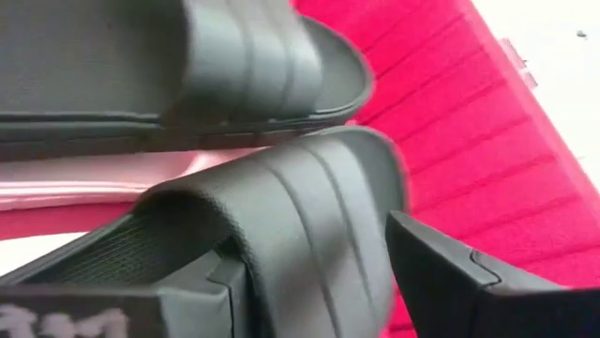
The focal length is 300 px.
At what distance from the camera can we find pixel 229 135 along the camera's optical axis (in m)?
0.145

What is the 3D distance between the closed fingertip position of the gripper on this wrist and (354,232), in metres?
0.010

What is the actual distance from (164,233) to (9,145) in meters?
0.058

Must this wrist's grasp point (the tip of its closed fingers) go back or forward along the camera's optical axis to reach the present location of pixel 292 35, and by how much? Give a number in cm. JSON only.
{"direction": "forward", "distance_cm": 3.9}

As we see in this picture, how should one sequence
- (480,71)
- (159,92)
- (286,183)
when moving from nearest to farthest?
(286,183), (159,92), (480,71)

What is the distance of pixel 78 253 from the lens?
99 mm

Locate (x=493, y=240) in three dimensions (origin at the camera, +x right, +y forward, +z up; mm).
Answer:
(150, 236, -54)

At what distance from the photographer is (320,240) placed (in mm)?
98

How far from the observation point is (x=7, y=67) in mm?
101

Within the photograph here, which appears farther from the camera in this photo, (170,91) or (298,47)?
(298,47)

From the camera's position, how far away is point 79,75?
0.367 ft

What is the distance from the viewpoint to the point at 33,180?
125 mm

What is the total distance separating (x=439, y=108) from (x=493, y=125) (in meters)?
0.043

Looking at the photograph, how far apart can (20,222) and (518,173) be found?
0.305m

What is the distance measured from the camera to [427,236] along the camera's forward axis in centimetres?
8.3

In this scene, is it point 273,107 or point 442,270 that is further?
point 273,107

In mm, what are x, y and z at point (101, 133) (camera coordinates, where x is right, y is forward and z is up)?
(-74, 113, 14)

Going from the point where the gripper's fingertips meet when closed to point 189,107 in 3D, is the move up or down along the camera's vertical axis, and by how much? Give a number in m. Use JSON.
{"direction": "up", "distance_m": 0.043}

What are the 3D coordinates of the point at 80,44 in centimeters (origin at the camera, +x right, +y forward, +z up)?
(-8.6, 11.7, 4.9)

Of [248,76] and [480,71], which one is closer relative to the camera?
[248,76]

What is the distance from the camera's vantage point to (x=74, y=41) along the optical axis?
0.117 metres

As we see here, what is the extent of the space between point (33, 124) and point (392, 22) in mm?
275

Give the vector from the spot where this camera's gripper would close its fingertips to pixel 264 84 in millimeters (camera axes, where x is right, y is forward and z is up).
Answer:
(-26, 23, 56)

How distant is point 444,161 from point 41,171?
263 millimetres

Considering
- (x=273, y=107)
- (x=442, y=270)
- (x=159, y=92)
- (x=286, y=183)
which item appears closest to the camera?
(x=442, y=270)

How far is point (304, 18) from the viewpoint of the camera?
202 millimetres

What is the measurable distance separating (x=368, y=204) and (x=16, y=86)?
13.0 cm
